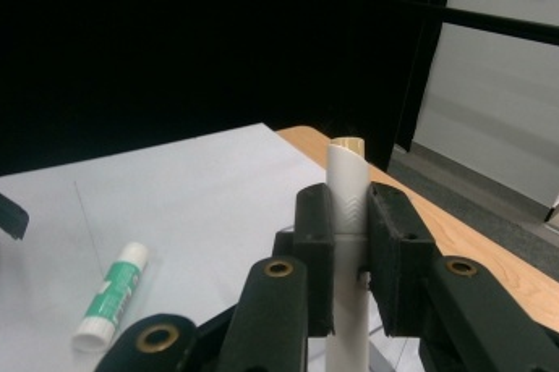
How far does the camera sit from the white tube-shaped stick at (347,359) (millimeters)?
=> Roughly 90 millimeters.
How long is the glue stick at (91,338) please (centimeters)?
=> close to 9.5 centimeters
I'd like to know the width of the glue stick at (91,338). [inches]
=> 0.9 inches or so.
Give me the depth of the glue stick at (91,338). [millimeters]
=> It's 258 millimeters away.
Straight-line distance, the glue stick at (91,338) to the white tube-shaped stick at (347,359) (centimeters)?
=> That's roughly 25.0 centimeters.
